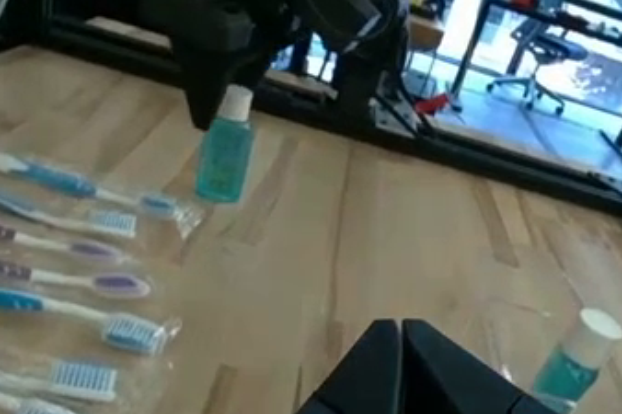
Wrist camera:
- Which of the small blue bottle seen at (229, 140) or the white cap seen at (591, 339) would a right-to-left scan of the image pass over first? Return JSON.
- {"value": "the white cap"}
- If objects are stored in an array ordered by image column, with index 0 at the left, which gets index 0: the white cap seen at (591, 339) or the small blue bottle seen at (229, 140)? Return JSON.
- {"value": "the small blue bottle"}
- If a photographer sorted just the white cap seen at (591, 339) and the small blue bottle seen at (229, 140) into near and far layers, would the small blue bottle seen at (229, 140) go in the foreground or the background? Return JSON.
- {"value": "the background"}
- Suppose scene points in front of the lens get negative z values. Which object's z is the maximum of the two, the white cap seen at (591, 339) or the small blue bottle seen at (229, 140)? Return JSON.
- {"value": "the white cap"}
